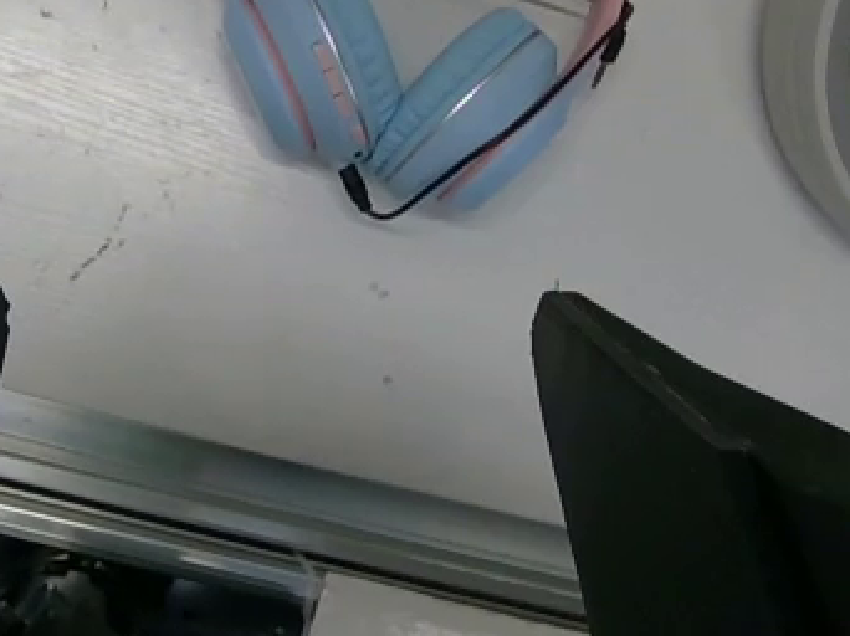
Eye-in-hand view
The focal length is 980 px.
Q1. To centre the headband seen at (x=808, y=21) in the next shot, should the wrist yaw right or left?
(1) left
(2) right
A1. (2) right

Q2. Pick the item nearer the photo's left edge: the headphones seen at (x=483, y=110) or the headband?
(1) the headphones
(2) the headband
A2. (1) the headphones

Q3. Suppose a check flags an error unless the headphones sits right of the gripper from the camera's view. Would the check pass?
(1) yes
(2) no
A3. (1) yes

